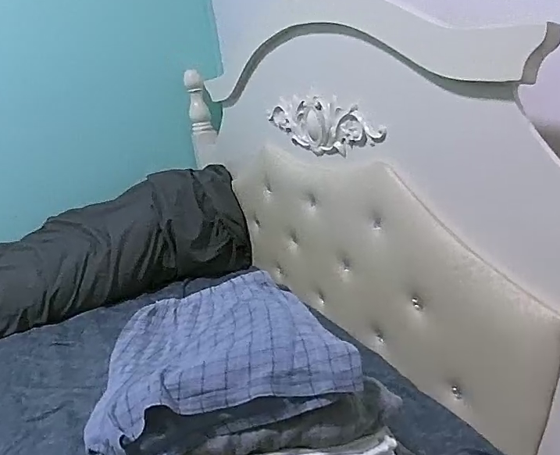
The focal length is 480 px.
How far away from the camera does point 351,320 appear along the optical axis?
871 millimetres

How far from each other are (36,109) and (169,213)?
56.7cm

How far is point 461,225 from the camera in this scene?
599 millimetres

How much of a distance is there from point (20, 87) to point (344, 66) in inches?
40.50

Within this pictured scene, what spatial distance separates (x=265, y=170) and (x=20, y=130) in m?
0.787

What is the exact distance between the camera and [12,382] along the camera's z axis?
2.874 feet

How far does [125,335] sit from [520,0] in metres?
0.656

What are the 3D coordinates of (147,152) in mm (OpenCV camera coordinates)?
(-406, -249, 1476)

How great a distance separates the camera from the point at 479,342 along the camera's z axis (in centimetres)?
57.4

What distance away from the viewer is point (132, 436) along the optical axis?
36.4 centimetres

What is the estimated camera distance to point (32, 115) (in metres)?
1.305

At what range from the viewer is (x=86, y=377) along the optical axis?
34.87 inches

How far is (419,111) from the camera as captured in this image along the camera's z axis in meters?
0.625

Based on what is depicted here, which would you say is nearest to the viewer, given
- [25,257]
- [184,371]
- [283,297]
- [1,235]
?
[184,371]

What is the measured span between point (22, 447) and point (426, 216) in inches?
29.21

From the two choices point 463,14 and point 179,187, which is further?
point 179,187

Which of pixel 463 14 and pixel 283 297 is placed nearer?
pixel 283 297

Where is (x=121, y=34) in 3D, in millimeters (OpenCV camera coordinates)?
(-457, -630, 1377)

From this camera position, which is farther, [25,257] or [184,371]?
[25,257]

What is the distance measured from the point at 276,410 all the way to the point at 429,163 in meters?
0.396

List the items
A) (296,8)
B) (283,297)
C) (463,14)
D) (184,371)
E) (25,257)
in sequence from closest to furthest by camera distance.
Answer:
(184,371) < (283,297) < (463,14) < (296,8) < (25,257)

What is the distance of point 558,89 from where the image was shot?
512 millimetres

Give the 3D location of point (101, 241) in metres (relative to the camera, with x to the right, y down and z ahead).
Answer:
(-0.459, 0.025, 1.195)
